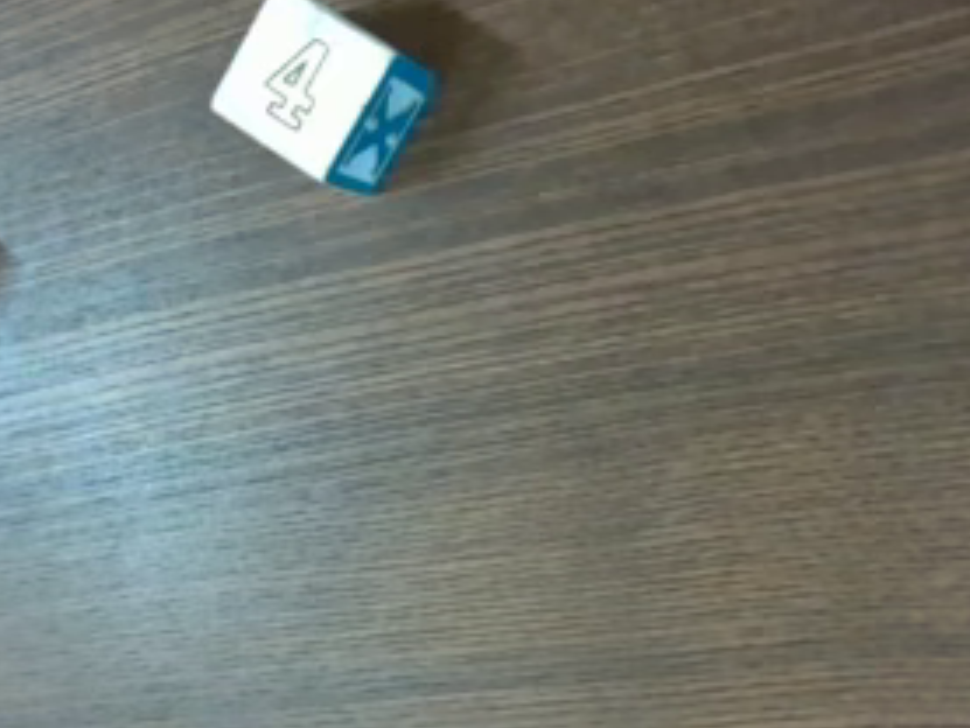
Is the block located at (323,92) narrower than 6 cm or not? yes
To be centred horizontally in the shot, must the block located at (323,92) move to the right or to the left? right
